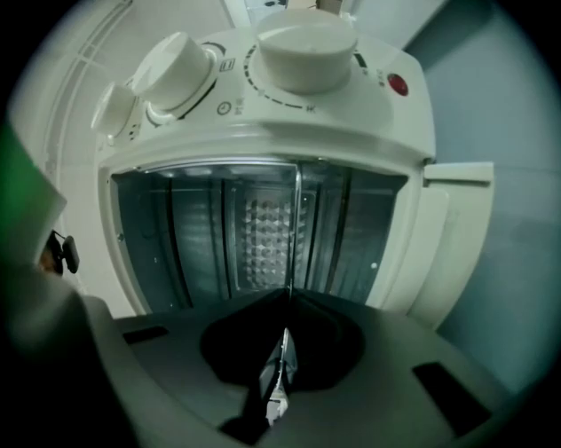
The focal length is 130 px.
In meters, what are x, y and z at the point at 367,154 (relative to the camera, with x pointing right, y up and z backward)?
(0.037, 0.030, -0.047)

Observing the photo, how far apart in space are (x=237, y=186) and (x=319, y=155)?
10.32 inches

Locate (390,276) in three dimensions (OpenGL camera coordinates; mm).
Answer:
(64, -31, -62)

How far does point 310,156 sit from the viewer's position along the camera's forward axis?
0.207 feet

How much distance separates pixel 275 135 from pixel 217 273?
31.8 cm

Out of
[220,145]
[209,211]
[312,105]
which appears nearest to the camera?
[312,105]

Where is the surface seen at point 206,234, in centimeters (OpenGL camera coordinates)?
(-15.7, -2.3, -26.4)

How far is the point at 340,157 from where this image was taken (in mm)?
62

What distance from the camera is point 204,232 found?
0.262 meters

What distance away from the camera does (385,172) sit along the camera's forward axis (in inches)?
2.61

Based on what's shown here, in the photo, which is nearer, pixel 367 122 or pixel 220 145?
pixel 367 122

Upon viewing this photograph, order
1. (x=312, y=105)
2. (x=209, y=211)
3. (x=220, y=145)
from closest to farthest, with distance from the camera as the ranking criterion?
1. (x=312, y=105)
2. (x=220, y=145)
3. (x=209, y=211)

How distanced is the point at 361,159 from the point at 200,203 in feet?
0.921

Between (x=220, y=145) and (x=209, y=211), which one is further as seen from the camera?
(x=209, y=211)

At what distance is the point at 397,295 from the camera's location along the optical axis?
5.5 centimetres

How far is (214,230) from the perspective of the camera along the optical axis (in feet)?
0.882

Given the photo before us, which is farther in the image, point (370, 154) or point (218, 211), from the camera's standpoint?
point (218, 211)

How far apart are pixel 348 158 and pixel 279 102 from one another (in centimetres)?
4.3

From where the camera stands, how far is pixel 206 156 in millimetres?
69

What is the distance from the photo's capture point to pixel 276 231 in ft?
1.040

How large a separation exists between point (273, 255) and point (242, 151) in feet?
0.965

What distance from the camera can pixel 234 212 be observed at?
307mm

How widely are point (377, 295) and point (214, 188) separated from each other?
0.294m
